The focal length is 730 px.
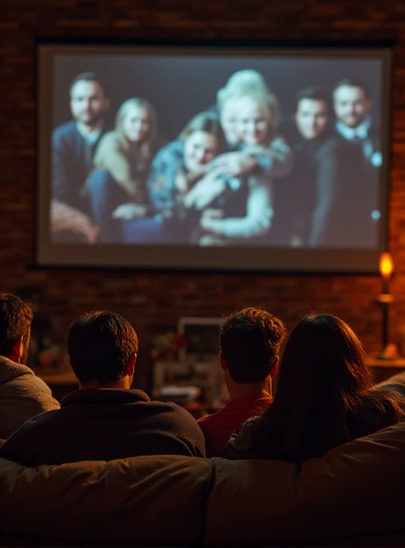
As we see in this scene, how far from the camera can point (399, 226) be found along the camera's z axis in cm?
487

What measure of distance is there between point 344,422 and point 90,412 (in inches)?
21.6

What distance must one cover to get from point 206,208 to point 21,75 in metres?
1.53

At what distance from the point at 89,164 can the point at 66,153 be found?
0.17m

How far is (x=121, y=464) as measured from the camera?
1.43 metres

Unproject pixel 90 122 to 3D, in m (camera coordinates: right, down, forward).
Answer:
(-0.76, -1.02, 4.93)

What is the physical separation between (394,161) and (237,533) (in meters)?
3.90

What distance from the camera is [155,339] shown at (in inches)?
190

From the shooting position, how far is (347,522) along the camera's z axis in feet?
4.54

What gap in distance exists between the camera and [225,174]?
493cm

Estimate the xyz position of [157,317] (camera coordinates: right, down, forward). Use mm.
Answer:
(-310, 296, 4961)

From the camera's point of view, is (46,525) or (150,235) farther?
(150,235)

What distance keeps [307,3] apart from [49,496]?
166 inches

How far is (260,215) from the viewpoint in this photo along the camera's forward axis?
4.92 meters

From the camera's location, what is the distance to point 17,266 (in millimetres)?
4980

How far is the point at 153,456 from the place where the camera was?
4.81 ft

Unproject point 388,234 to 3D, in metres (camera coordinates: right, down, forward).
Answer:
(1.25, -0.26, 4.87)

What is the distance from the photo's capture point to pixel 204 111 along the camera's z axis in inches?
193

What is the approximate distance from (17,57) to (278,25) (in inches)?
69.5

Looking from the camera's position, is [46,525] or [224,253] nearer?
[46,525]

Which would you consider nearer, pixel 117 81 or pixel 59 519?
pixel 59 519
